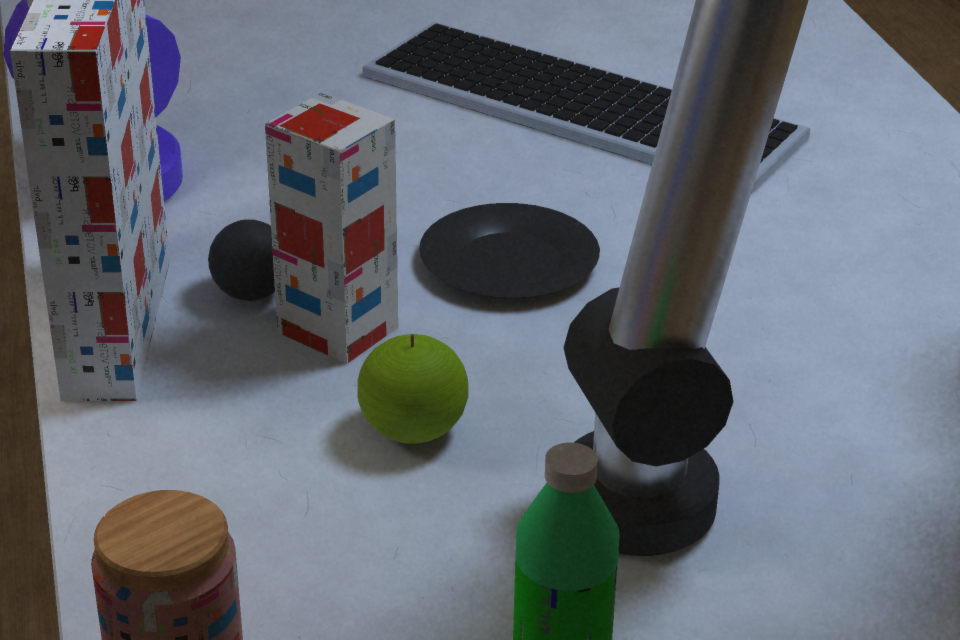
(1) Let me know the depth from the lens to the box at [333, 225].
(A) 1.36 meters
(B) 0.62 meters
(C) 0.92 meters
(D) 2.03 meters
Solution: (A)
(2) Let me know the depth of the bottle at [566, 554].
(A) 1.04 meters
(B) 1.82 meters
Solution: (A)
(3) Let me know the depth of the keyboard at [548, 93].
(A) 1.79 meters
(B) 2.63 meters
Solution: (A)
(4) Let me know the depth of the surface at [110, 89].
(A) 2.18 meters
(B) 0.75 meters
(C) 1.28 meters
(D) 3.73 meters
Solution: (C)
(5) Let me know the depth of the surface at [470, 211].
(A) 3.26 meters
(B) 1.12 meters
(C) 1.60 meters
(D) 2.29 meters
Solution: (C)
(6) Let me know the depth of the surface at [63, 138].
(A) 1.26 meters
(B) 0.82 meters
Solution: (A)
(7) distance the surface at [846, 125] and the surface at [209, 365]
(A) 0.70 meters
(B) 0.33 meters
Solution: (A)
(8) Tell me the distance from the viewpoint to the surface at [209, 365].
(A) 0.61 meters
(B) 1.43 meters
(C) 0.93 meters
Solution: (B)
